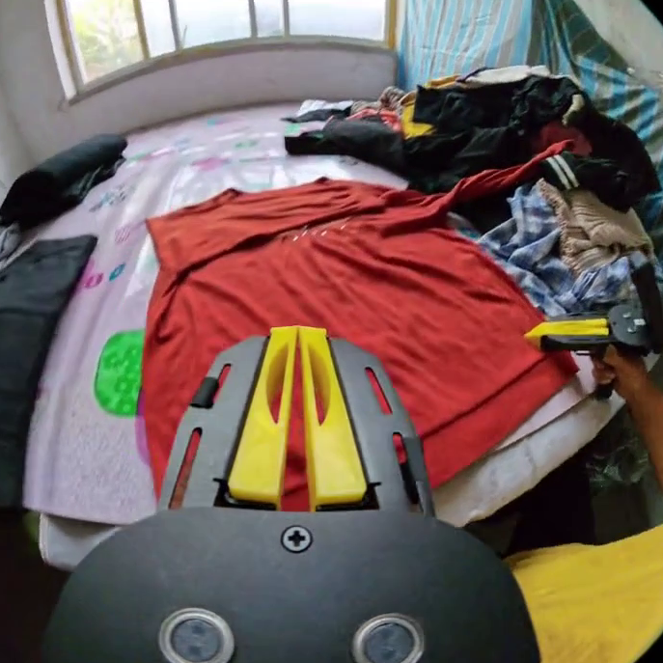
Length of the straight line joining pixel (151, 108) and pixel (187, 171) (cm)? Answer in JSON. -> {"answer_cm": 186.4}
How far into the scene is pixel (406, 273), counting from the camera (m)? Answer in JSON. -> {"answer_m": 0.539}
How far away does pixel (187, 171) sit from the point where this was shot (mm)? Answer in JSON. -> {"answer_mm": 876}
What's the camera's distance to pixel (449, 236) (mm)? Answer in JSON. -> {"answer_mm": 637}
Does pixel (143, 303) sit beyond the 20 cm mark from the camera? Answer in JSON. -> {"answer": true}
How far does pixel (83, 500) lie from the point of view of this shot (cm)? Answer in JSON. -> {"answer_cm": 23.0}
